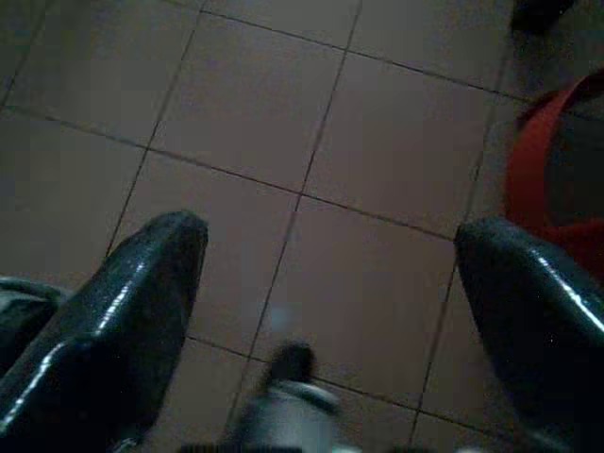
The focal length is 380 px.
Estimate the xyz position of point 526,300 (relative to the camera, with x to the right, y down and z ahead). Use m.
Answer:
(0.042, 0.015, 0.071)

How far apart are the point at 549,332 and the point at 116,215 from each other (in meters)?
0.72

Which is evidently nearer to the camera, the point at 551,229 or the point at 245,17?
the point at 551,229

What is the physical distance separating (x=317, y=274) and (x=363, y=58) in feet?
1.39

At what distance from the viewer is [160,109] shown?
0.71 meters

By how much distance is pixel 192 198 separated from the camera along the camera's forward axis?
68.7 centimetres

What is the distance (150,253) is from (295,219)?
61.3 cm

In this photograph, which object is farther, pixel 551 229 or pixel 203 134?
pixel 203 134

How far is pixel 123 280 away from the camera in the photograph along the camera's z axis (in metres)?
0.07

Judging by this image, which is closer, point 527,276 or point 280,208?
point 527,276

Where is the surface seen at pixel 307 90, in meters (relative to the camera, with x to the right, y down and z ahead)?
(0.011, -0.247, 0.722)

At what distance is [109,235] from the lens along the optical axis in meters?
0.68

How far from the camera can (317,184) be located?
69.3cm

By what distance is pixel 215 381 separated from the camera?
2.096 ft

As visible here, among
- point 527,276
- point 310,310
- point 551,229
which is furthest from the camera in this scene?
point 310,310

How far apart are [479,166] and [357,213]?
0.810 feet

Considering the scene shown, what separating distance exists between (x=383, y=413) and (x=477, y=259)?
0.63m

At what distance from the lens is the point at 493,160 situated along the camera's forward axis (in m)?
0.71

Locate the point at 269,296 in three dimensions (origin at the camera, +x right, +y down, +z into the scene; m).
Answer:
(-0.055, 0.132, 0.663)

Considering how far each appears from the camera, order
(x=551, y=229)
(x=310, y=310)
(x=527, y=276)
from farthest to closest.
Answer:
(x=310, y=310) > (x=551, y=229) > (x=527, y=276)

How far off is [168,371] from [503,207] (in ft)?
2.40

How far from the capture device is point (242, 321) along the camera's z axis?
651mm

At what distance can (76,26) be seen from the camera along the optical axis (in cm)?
76.9
